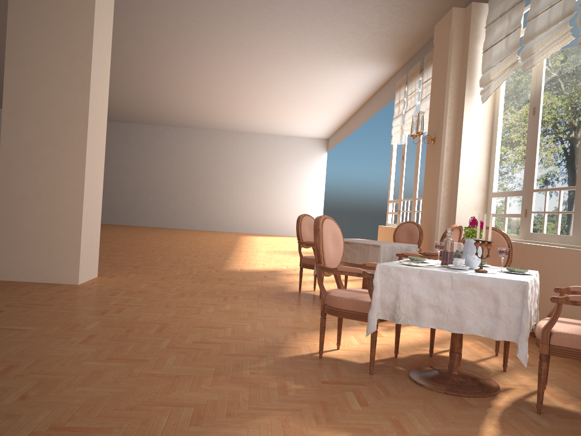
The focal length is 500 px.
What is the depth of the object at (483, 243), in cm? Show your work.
Edges: (485, 214), (480, 273)
True size ≈ 31.8 cm
Size in pixels = √((485 − 480)² + (273 − 214)²) = 59 px
Distance from the camera = focal length × true size / size in pixels = 500 × 31.8 / 59 = 269.5 cm
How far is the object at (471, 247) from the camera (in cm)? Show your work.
Edges: (473, 216), (471, 268)
True size ≈ 30.4 cm
Size in pixels = √((473 − 471)² + (268 − 216)²) = 52 px
Distance from the camera = focal length × true size / size in pixels = 500 × 30.4 / 52 = 292.3 cm
